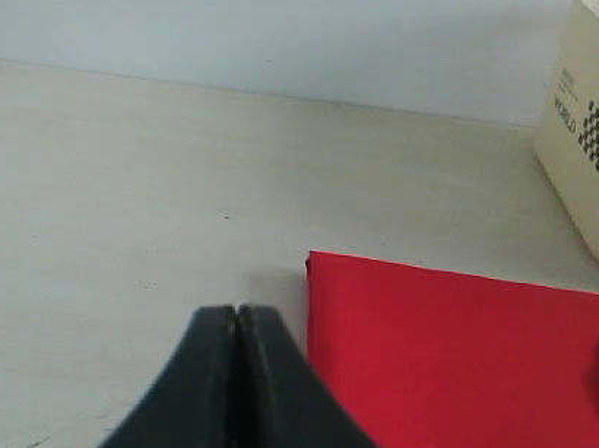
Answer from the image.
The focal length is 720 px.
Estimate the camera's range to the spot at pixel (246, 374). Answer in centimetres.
Close to 9.7 centimetres.

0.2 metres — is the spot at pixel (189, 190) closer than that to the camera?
no

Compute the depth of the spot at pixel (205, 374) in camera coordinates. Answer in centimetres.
It's 9.3 centimetres away.

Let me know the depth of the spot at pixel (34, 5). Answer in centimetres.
Roughly 52.3 centimetres.

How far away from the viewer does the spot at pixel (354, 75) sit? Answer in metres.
I'd say 0.544 metres.

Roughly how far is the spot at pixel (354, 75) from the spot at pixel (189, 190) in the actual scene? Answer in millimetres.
They're about 182 millimetres apart.

